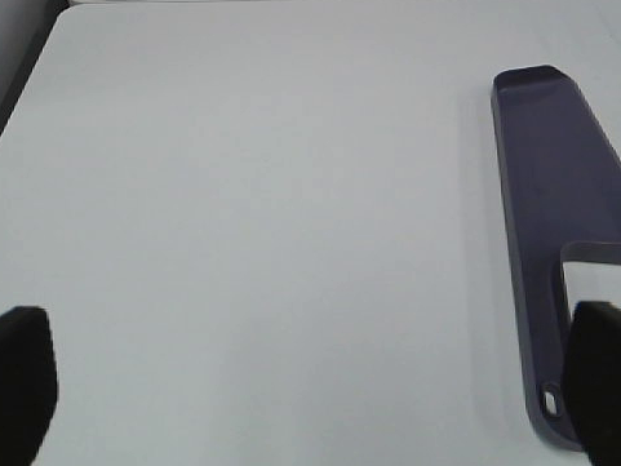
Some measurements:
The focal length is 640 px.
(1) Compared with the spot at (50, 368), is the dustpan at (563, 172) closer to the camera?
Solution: no
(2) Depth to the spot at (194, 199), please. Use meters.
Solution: 0.484
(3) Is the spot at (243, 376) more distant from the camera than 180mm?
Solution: yes
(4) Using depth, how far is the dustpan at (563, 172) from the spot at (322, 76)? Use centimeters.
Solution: 22.1
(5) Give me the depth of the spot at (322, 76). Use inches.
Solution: 22.3
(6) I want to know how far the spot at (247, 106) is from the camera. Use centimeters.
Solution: 54.4
